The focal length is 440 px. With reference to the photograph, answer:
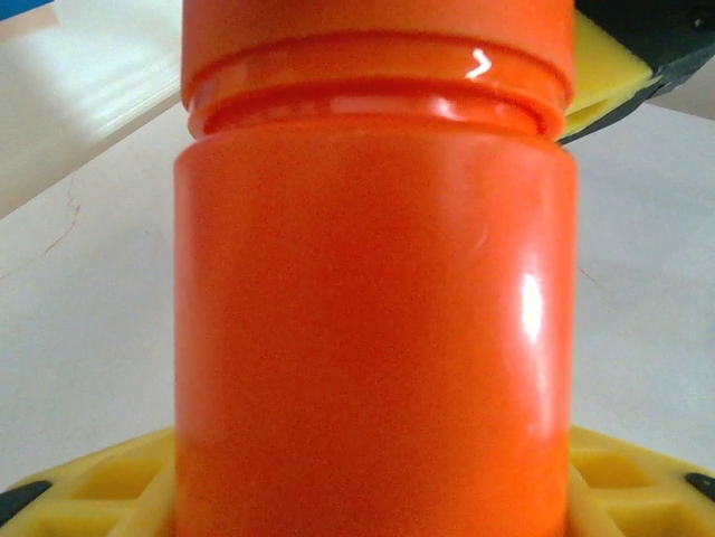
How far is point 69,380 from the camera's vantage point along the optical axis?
0.958 feet

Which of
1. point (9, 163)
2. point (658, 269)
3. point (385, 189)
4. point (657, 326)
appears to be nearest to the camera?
point (385, 189)

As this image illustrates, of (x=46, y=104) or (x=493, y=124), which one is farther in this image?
(x=46, y=104)

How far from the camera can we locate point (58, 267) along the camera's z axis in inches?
13.86

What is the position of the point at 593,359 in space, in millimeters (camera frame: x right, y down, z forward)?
(166, 65, 307)

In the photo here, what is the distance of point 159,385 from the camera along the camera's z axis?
291 mm

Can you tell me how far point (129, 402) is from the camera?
0.931 feet

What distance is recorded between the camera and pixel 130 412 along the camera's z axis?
0.279m

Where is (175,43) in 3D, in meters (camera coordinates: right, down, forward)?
(-0.210, -0.258, 0.501)

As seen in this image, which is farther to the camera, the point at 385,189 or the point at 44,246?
the point at 44,246

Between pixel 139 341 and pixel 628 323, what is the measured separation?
0.359m

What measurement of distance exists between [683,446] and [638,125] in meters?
0.371

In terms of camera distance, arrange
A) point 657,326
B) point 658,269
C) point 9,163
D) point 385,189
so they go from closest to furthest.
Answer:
1. point 385,189
2. point 657,326
3. point 658,269
4. point 9,163

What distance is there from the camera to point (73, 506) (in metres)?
0.056

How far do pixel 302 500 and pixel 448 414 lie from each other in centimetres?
2.0

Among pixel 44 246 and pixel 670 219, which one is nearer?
pixel 44 246

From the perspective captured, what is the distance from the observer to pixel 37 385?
0.290 meters

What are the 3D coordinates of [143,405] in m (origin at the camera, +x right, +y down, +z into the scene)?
(-0.139, 0.089, 0.282)

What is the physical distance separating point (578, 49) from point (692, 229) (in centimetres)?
39.8

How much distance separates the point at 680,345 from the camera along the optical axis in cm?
31.5

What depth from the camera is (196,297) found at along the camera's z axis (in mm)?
55

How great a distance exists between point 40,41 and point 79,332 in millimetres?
263

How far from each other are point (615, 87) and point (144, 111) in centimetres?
52.6
